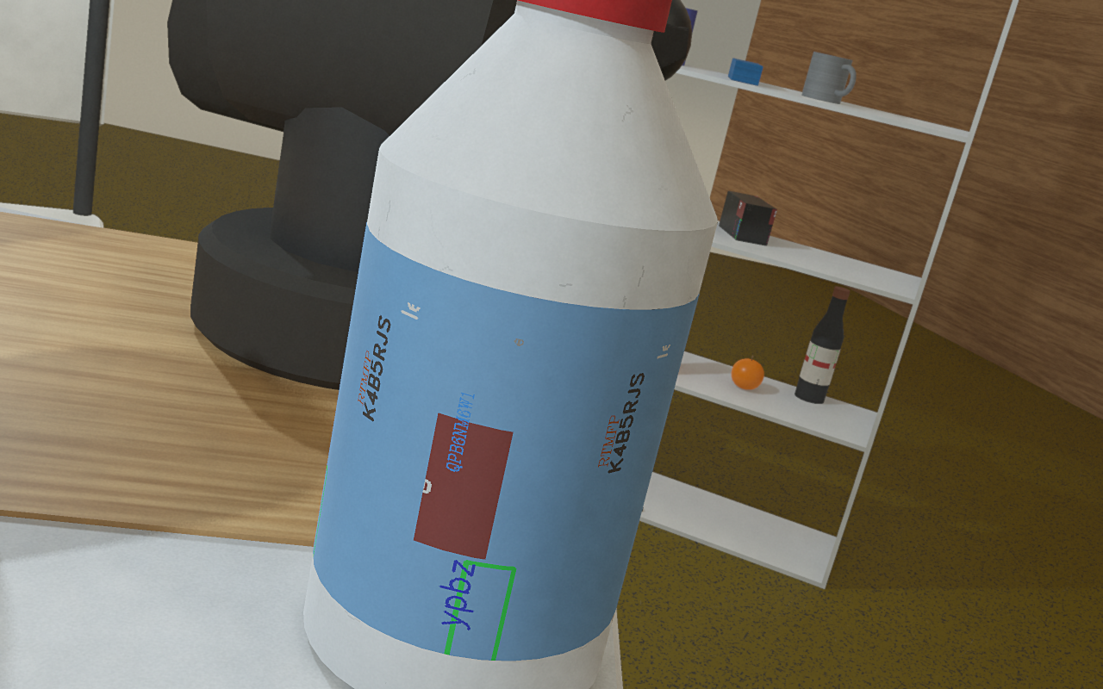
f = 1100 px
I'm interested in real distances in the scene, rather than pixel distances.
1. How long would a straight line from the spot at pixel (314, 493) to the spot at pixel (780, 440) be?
roughly 102.1 in
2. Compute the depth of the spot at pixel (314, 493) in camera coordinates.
roughly 11.4 in
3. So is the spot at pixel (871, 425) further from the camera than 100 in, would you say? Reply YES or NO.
NO
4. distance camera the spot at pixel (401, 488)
roughly 7.9 in
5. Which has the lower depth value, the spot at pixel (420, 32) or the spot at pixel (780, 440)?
the spot at pixel (420, 32)
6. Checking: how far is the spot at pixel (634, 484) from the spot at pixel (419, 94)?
roughly 6.6 in
